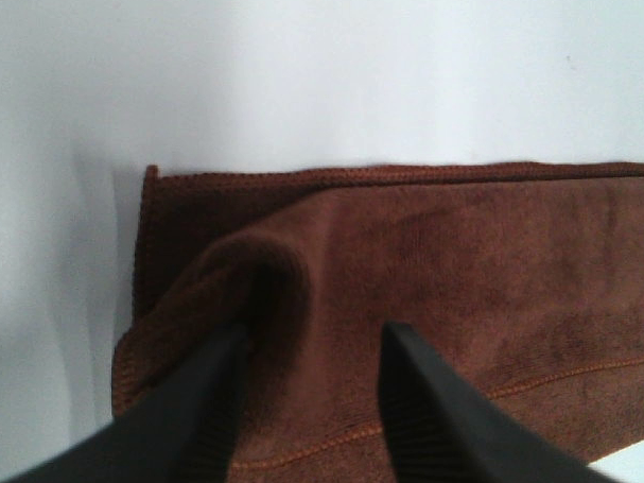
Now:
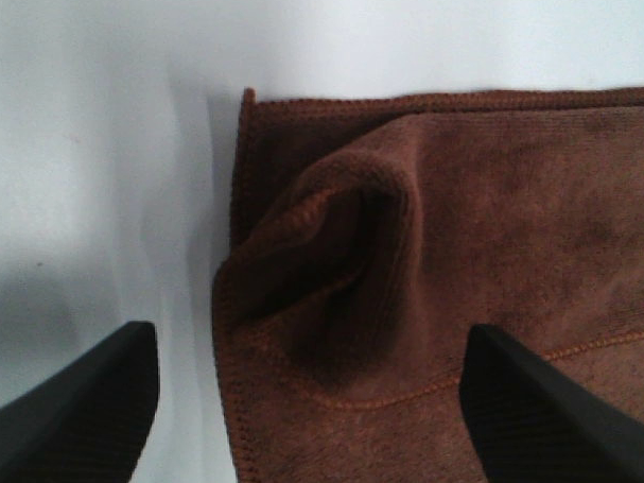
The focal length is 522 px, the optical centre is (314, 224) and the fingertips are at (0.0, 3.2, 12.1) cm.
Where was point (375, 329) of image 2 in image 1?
[268, 394]
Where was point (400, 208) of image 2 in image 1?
[294, 284]
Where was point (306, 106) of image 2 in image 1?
[210, 180]
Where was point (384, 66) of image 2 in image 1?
[286, 143]
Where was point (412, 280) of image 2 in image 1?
[306, 347]
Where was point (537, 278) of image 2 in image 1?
[432, 340]
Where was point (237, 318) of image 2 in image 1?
[137, 386]
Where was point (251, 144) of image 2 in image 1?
[155, 217]
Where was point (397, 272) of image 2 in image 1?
[290, 342]
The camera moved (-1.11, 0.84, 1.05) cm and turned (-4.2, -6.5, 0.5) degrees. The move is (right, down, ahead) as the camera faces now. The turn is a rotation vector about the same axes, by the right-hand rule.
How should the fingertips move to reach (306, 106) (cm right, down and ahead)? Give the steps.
Same point in image 1: (210, 180)
Lens distortion: small
Without the rotation = (210, 180) rotated by (4.2, 6.5, -0.5) degrees = (269, 143)
Disparity in x = 269 - 306 = -37 px
Pixels from centre = 269 - 314 = -45 px
Depth = (focal length · move right - pixels from centre · move ahead) / disparity = (522 · (-1.11) - (-45) · 1.05) / (-37) = (-579.42 - (-47.25)) / (-37) = -532.17 / (-37) = 14.4 cm
Right of the camera = (x - centre x) · depth / focal length = (306 - 314) · 14.4 / 522 = -0.2 cm
Down from the camera = (y - centre y) · depth / focal length = (106 - 224) · 14.4 / 522 = -3.3 cm
Offset = (right, down, depth) - fingertips = (-0.2, -3.3, 14.4) - (0.0, 3.2, 12.1) = (-0.2, -6.5, 2.3) cm
Between the fingers? no
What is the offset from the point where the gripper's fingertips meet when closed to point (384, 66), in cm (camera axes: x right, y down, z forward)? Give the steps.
Same point in image 1: (286, 143)
Lens distortion: small
Without the rotation = (286, 143) rotated by (4.2, 6.5, -0.5) degrees = (344, 103)
Disparity in x = 344 - 384 = -40 px
Pixels from centre = 344 - 314 = 30 px
Depth = (focal length · move right - pixels from centre · move ahead) / disparity = (522 · (-1.11) - 30 · 1.05) / (-40) = (-579.42 - 31.5) / (-40) = -610.92 / (-40) = 15.3 cm
Right of the camera = (x - centre x) · depth / focal length = (384 - 314) · 15.3 / 522 = 2.1 cm
Down from the camera = (y - centre y) · depth / focal length = (66 - 224) · 15.3 / 522 = -4.6 cm
Offset = (right, down, depth) - fingertips = (2.1, -4.6, 15.3) - (0.0, 3.2, 12.1) = (2.1, -7.8, 3.2) cm
Between the fingers? no
